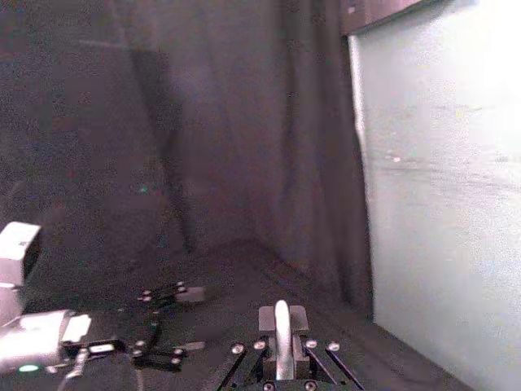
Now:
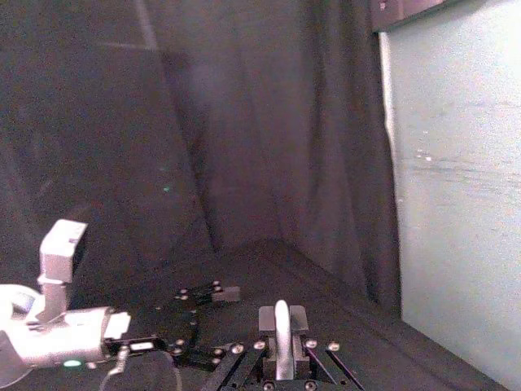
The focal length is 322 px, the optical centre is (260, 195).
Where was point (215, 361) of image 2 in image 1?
[174, 361]
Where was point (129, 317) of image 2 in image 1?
[90, 319]
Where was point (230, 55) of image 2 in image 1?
[203, 56]
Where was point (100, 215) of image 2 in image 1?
[72, 216]
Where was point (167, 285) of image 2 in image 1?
[139, 286]
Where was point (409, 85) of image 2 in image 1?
[378, 87]
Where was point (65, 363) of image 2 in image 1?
[21, 368]
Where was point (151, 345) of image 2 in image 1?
[111, 347]
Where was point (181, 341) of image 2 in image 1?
[141, 342]
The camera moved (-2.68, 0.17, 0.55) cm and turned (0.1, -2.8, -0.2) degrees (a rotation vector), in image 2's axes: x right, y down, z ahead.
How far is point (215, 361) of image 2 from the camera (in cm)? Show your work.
Match in image 1: (174, 361)
Lens distortion: small
Corrected for the turn = (174, 361) rotated by (-0.1, 2.8, 0.2) degrees = (190, 359)
Shift in x = 190 - 215 = -25 px
Pixels from centre = 190 - 260 = -70 px
Depth = (focal length * move right - pixels from centre * move ahead) / shift = (322 * (-2.68) - (-70) * 0.55) / (-25) = (-862.96 - (-38.5)) / (-25) = -824.46 / (-25) = 33.0 cm
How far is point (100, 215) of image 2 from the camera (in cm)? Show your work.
Match in image 1: (72, 216)
Lens distortion: small
Corrected for the turn = (72, 216) rotated by (-0.1, 2.8, 0.2) degrees = (92, 215)
Shift in x = 92 - 100 = -8 px, too small to triangulate
Depth: about 73.0 cm
